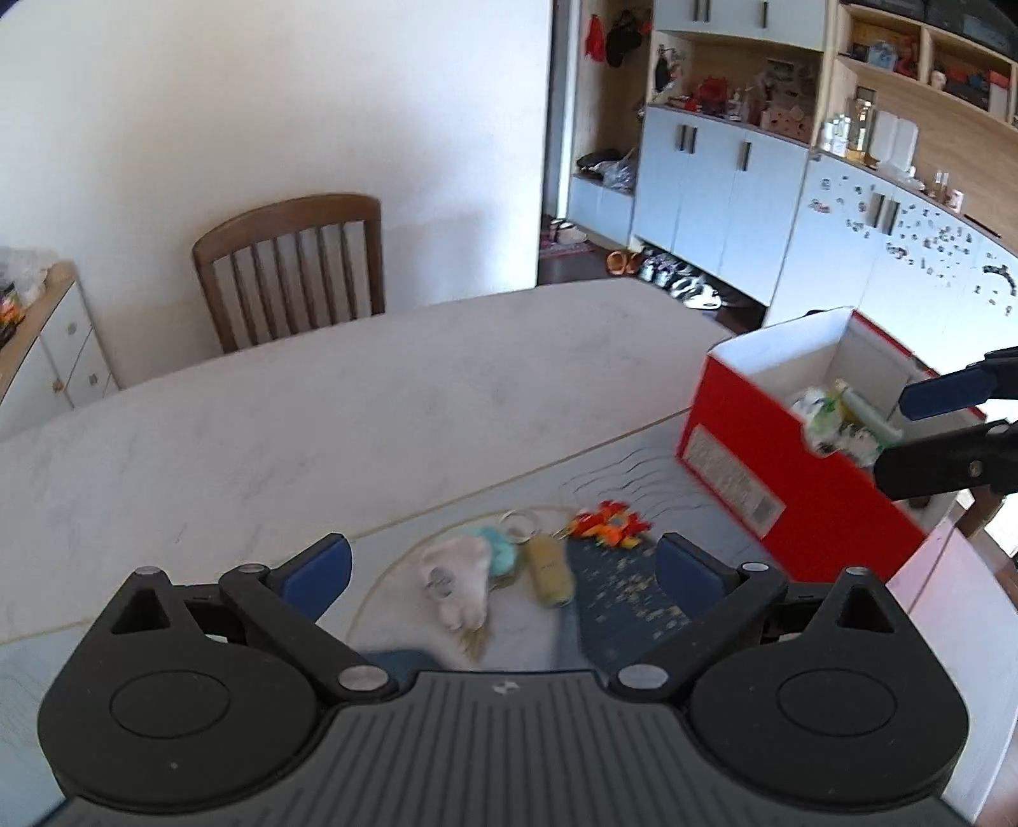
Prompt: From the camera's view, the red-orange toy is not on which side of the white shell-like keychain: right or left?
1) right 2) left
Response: 2

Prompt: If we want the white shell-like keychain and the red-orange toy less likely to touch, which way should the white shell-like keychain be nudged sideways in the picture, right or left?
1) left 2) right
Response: 1

